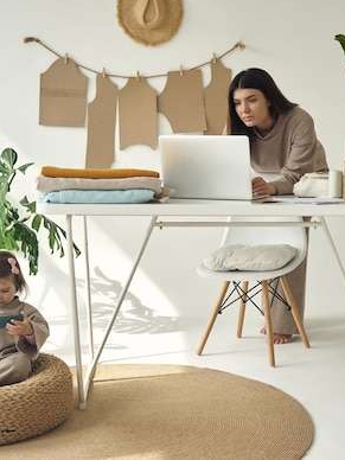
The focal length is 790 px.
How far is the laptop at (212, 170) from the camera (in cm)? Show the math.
Opposite edges: (160, 168), (252, 168)
Real size ≈ 29.0 cm
Size in the image = 252 - 160 = 92 px
Distance from the camera = focal length × real size / size in the image = 790 × 29.0 / 92 = 249.0 cm
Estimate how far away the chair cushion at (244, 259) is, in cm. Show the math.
Opposite edges: (205, 258), (295, 257)
Real size ≈ 34.6 cm
Size in the image = √((295 - 205)² + (258 - 257)²) = 90 px
Distance from the camera = focal length × real size / size in the image = 790 × 34.6 / 90 = 303.7 cm
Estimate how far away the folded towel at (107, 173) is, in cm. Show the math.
Opposite edges: (40, 172), (159, 174)
Real size ≈ 36.0 cm
Size in the image = √((159 - 40)² + (174 - 172)²) = 119 px
Distance from the camera = focal length × real size / size in the image = 790 × 36.0 / 119 = 239.0 cm
